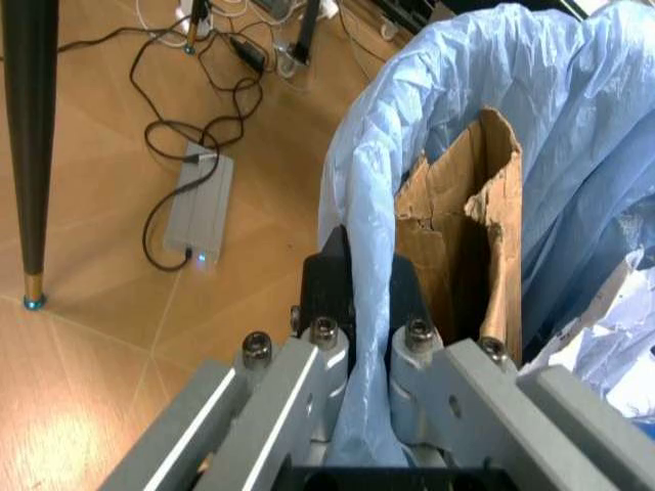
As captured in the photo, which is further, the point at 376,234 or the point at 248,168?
the point at 248,168

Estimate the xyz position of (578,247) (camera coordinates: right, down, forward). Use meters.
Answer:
(0.129, -0.001, 0.169)

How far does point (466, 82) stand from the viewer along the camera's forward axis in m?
0.143

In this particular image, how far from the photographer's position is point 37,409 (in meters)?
0.597

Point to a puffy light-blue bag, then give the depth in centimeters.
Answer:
(532, 123), 15.0 centimeters

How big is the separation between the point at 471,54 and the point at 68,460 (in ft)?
2.534

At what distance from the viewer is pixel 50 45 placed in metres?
0.368

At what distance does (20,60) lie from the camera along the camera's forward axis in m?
0.365

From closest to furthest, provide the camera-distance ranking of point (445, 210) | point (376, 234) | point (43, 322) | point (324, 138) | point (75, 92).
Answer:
point (376, 234)
point (445, 210)
point (43, 322)
point (75, 92)
point (324, 138)

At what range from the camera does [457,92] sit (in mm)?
144

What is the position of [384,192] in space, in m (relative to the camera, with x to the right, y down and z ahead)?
(0.018, -0.013, 0.103)

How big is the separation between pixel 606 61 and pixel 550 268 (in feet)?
0.256

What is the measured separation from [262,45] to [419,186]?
1365 mm

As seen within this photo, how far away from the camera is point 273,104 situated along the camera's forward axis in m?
1.224

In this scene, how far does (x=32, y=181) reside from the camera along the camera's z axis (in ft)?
1.528

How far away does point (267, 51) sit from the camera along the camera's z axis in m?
1.330

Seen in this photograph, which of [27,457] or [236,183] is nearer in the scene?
[27,457]

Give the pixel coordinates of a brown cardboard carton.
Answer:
(462, 235)

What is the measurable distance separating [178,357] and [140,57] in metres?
0.737
